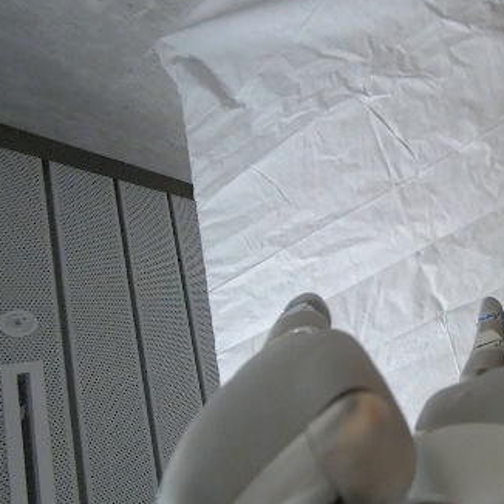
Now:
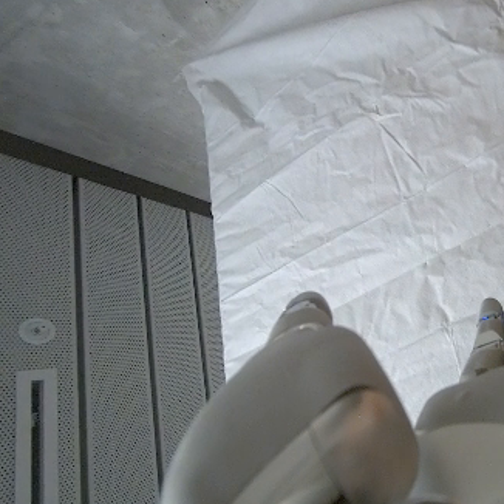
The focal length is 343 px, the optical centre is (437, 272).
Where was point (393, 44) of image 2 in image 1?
[380, 18]
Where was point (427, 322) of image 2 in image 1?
[421, 311]
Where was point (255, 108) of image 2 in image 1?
[236, 88]
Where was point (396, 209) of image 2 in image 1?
[387, 196]
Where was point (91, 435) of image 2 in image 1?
[84, 425]
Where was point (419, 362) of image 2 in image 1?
[414, 351]
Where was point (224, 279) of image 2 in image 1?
[212, 268]
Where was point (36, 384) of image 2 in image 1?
[22, 377]
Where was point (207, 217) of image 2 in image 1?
[190, 200]
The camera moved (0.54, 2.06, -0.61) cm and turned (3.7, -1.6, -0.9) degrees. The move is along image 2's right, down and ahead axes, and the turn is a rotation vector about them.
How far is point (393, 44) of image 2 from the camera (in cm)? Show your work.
Same point in image 1: (380, 18)
Lens distortion: small, but non-square pixels can throw off triangulation
Depth by eye ≈ 70.0 cm
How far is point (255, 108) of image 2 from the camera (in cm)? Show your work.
Same point in image 1: (236, 88)
Lens distortion: small, but non-square pixels can throw off triangulation
Depth by eye ≈ 83.3 cm
